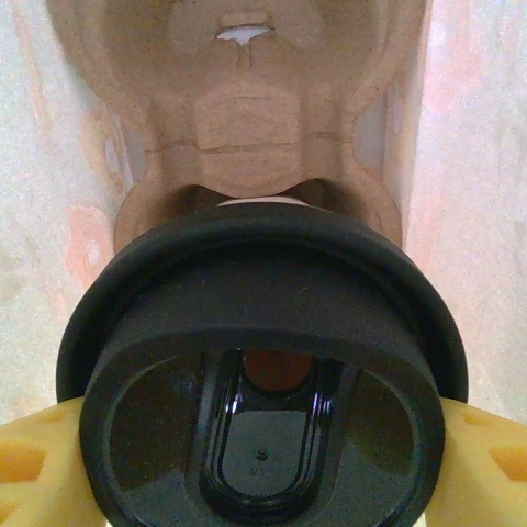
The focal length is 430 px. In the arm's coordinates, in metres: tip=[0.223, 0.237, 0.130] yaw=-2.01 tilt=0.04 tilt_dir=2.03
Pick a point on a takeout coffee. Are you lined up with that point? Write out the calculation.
Takeout coffee: at (261, 373)
Spot straight below the gripper: (272, 421)
Offset right in the image: about -0.001 m
Offset up in the image: about 0.022 m
Image right, in the arm's axes = (cos(yaw), sin(yaw)) = (cos(-2.01), sin(-2.01)) = (-0.425, -0.905)
Image up, in the arm's axes = (-sin(yaw), cos(yaw)) = (0.905, -0.425)
Move = offset right * image right + offset up * image up = -0.001 * (-0.425, -0.905) + 0.022 * (0.905, -0.425) = (0.020, -0.008) m
New position = tip + move = (0.223, 0.237) + (0.020, -0.008) = (0.243, 0.229) m
Length of the move = sqrt(0.020^2 + (-0.008)^2) = 0.022 m
Lined up (within 0.02 m)? 0.022 >= 0.02, so no
